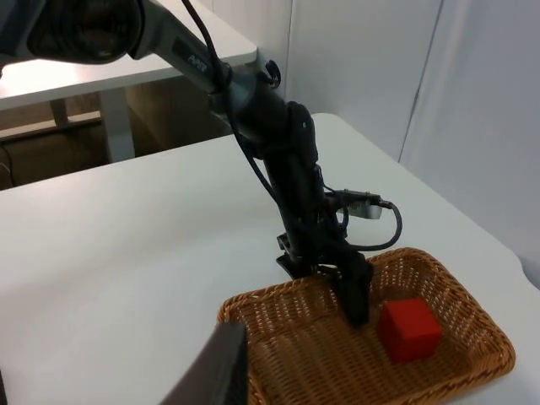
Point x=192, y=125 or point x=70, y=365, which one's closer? Point x=70, y=365
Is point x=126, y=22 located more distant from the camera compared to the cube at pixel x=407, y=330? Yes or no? No
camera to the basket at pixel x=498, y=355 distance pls 22.7in
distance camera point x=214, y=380 3.4in
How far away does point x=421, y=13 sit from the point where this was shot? 32.0in
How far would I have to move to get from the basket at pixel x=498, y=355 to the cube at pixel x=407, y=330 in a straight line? 4.1in
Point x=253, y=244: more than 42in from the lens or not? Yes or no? No
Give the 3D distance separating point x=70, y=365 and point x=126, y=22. 15.7in
